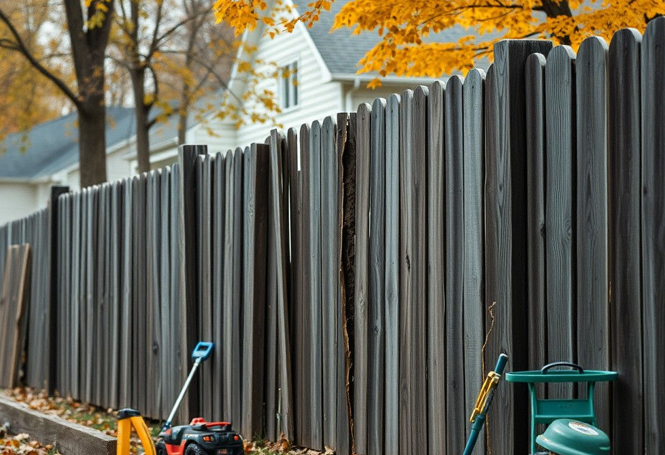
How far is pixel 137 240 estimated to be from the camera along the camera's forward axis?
883 centimetres

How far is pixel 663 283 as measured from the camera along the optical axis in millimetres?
3961

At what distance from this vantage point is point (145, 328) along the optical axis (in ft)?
28.3

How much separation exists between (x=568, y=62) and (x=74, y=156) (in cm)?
3628

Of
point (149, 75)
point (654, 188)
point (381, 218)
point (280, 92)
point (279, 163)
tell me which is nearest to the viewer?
point (654, 188)

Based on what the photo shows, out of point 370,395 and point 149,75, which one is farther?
point 149,75

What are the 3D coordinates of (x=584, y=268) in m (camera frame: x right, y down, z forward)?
(1.12, 0.18, 4.32)

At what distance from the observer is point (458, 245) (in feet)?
16.5

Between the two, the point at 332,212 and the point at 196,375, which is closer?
the point at 332,212

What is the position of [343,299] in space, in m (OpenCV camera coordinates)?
(0.07, 0.44, 5.94)

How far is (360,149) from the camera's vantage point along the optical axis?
5.88 metres

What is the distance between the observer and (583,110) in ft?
14.2

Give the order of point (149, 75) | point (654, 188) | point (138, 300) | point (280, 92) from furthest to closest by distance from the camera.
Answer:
point (149, 75) → point (280, 92) → point (138, 300) → point (654, 188)

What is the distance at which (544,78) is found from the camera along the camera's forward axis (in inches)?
179

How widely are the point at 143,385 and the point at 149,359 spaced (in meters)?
0.29

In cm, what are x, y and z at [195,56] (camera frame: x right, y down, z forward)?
(-311, -388, 2232)

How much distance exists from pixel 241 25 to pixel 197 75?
1259 inches

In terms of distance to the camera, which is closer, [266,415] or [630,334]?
[630,334]

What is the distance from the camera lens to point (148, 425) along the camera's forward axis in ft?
27.8

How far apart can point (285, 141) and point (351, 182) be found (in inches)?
37.5

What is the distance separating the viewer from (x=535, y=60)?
15.1 feet

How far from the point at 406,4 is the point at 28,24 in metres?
20.2

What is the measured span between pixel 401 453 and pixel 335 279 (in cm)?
119
